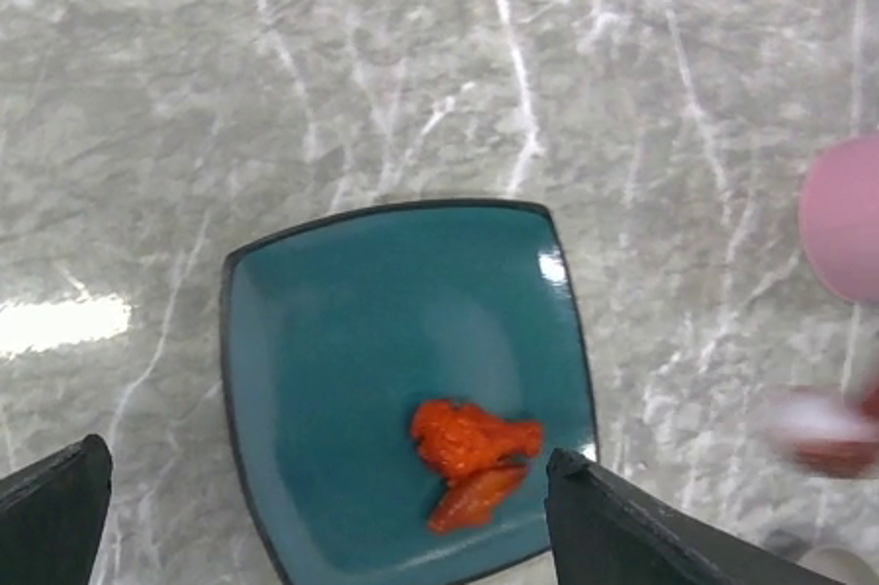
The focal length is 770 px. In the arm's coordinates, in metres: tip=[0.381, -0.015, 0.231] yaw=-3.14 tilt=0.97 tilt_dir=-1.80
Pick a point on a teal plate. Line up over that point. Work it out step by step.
Teal plate: pixel (365, 314)
Going straight down, the gripper lands at: (197, 431)
Gap right in the image ≈ 0.075 m
Gap up in the image ≈ 0.056 m
Image right, in the arm's axes = (cos(yaw), sin(yaw)) = (cos(-3.14), sin(-3.14)) = (-1.000, -0.002)
Image up, in the arm's axes = (-sin(yaw), cos(yaw)) = (0.002, -1.000)
Move = gap right × image right + gap up × image up = 0.075 × (-1.000, -0.002) + 0.056 × (0.002, -1.000) = (-0.075, -0.056) m
Target = tip + move = (0.381, -0.015) + (-0.075, -0.056) = (0.306, -0.071) m
Length of the move = √((-0.075)² + (-0.056)²) = 0.094 m
Lined up already (within 0.02 m)? 0.094 ≥ 0.02, so no
